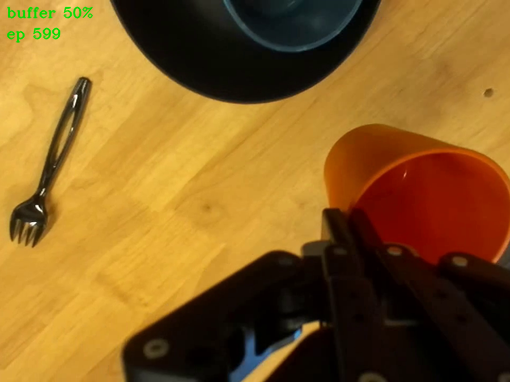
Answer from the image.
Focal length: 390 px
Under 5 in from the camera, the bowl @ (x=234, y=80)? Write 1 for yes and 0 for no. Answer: 0
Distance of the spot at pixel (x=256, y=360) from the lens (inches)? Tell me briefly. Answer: Estimated at 4.3 in.
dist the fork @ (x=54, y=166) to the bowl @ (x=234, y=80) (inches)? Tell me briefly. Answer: Close to 7.0 in.
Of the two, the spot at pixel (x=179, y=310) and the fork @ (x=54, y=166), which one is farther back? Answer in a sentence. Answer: The more distant is the fork @ (x=54, y=166).
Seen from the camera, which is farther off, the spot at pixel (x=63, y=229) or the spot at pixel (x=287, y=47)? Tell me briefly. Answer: the spot at pixel (x=63, y=229)
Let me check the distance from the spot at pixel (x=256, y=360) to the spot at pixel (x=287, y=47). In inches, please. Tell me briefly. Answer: About 6.5 in.
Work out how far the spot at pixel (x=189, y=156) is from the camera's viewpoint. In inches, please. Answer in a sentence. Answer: The depth is 13.9 in.
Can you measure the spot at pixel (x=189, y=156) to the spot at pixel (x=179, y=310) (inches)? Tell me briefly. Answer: About 10.4 in apart.
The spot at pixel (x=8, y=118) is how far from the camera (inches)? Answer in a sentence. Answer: I'd estimate 12.7 in.
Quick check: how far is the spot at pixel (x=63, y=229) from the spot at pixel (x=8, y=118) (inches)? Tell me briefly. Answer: Best guess: 4.4 in.
